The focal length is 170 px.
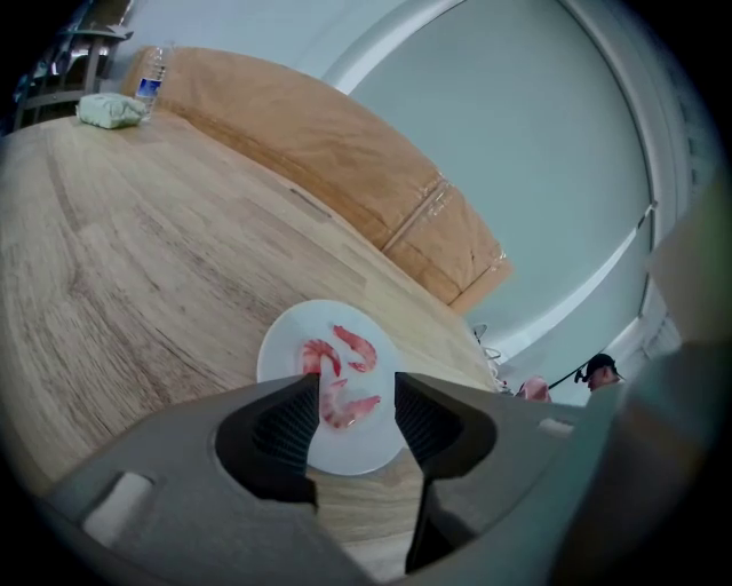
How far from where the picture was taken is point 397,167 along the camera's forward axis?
15.08 inches

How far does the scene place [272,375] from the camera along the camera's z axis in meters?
0.11

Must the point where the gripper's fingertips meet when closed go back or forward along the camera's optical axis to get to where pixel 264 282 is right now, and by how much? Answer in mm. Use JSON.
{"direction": "forward", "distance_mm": 49}

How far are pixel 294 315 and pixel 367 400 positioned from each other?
0.10 m

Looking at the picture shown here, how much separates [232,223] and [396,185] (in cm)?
39.2

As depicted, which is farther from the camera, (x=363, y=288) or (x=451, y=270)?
(x=451, y=270)

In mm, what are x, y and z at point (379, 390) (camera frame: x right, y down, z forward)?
(14, 94, 151)

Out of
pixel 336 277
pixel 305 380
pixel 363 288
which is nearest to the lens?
pixel 305 380

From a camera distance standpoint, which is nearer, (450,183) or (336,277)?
(336,277)

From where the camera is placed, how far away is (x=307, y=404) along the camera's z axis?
3.23 inches

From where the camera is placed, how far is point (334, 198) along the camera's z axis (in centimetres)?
43.4

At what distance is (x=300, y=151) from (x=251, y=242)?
1.191ft

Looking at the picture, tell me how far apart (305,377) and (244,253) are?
0.489ft

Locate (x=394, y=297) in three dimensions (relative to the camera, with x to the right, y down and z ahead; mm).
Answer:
(57, 10, 328)

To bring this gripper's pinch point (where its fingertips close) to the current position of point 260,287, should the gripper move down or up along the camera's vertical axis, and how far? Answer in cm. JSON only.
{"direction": "up", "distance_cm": 5.7}

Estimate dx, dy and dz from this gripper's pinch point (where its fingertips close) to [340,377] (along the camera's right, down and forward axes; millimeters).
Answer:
(-29, 20, 29)

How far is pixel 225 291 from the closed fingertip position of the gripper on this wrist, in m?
0.14

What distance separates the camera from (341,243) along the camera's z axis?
33.1cm

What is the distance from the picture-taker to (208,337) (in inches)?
3.76

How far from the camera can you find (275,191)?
297 millimetres

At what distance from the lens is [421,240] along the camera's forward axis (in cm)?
48.7

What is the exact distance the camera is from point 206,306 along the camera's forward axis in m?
0.11

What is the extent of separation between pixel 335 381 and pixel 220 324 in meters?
0.10

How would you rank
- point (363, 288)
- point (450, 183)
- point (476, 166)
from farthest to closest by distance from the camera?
point (476, 166) → point (450, 183) → point (363, 288)

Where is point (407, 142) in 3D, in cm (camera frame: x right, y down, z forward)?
(10.9, -37.7, 34.7)

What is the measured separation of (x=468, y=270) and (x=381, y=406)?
21.40 inches

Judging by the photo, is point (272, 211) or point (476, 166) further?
point (476, 166)
